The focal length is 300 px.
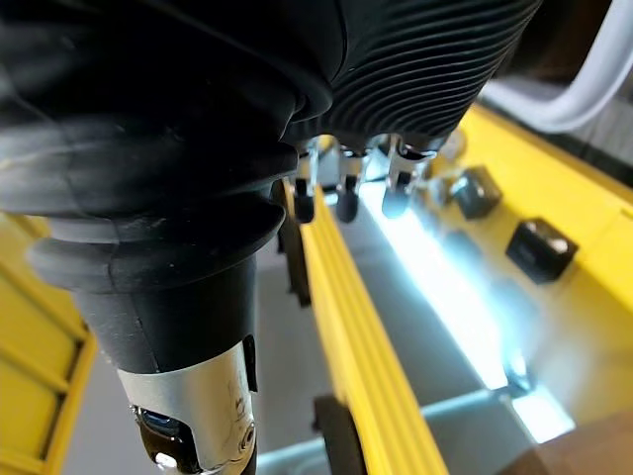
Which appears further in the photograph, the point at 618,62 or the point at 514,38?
the point at 618,62

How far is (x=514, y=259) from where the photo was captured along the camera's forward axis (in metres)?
0.676

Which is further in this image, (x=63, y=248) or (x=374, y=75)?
(x=374, y=75)

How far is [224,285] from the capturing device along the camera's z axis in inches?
2.52

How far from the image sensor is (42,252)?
0.053m

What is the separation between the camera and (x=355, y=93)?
0.079 m

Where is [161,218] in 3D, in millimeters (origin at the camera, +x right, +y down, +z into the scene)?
(-26, -6, 52)

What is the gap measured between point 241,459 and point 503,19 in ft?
0.421

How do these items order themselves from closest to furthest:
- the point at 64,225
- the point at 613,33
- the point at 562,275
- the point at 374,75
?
the point at 64,225
the point at 374,75
the point at 613,33
the point at 562,275

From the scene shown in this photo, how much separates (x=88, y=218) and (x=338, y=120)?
0.069m

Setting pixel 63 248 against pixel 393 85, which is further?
pixel 393 85

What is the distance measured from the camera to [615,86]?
0.232 m

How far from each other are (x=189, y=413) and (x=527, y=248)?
2.443 ft

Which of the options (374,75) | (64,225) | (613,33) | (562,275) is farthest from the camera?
(562,275)

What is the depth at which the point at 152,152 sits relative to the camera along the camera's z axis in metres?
0.047

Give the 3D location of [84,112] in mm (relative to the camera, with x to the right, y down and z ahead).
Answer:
(-33, -20, 43)

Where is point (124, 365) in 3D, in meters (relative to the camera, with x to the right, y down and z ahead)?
(-0.040, 0.024, 0.064)

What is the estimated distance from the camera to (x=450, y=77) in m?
0.076

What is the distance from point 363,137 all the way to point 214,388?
8.6 cm

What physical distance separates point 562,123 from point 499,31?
0.922 feet

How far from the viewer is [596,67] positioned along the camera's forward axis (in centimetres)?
22.6

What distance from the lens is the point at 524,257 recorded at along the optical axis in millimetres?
646

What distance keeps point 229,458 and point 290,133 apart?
98 millimetres
